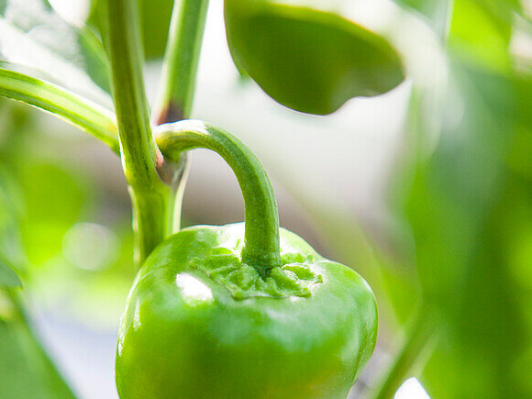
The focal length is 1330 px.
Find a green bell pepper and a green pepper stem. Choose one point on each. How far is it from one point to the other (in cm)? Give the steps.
Green bell pepper: pixel (241, 348), depth ≈ 34.5 cm
Green pepper stem: pixel (148, 240), depth ≈ 38.5 cm
Gap in the image plane ≈ 4.1 cm
Depth gap = 38.5 − 34.5 = 4.0 cm
Distance = √(gap in the image plane² + depth gap²) = √(4.1² + 4.0²) = 5.7 cm
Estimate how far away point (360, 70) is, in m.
0.366
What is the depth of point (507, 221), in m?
0.277
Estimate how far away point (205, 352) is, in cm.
34.6
